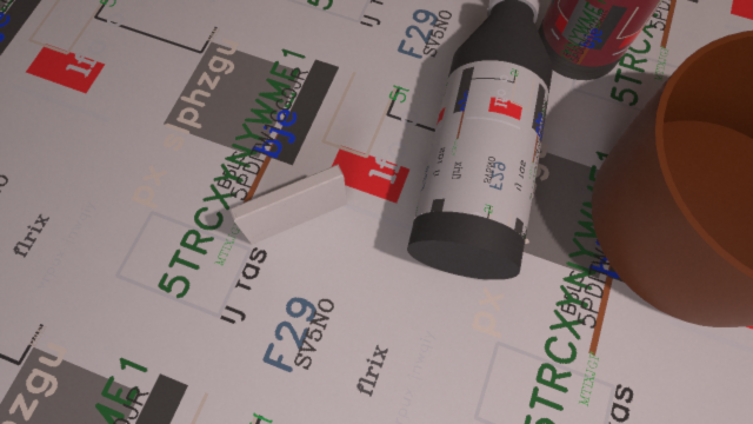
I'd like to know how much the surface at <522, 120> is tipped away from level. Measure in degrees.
28
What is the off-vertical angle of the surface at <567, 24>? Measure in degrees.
0
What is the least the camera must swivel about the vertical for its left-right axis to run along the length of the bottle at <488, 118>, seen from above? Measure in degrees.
76
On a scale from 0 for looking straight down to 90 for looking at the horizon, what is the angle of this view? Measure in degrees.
20
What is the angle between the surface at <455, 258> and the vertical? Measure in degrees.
0
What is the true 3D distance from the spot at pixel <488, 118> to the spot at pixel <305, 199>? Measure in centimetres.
10.2
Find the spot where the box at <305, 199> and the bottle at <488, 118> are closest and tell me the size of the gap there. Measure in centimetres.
4.0
